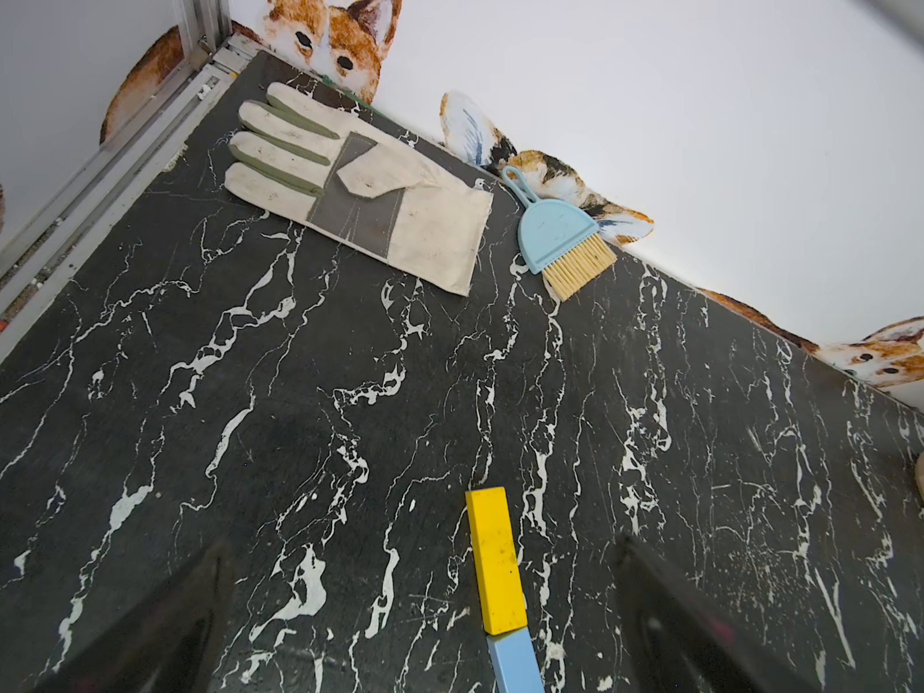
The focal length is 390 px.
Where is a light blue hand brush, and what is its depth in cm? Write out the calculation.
Location: (563, 249)
Edges: (504, 167), (589, 280)
Apparent size = sqrt((589 - 504)**2 + (280 - 167)**2) = 141 px
Real size ~ 16.0 cm
Depth = focal length * real size / apparent size = 390 * 16.0 / 141 = 44.3 cm
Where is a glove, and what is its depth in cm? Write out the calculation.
Location: (321, 169)
Edges: (240, 131), (480, 238)
Apparent size = sqrt((480 - 240)**2 + (238 - 131)**2) = 263 px
Real size ~ 24.4 cm
Depth = focal length * real size / apparent size = 390 * 24.4 / 263 = 36.2 cm
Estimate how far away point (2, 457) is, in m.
0.24
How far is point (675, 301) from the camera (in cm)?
47.6
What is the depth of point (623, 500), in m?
0.36
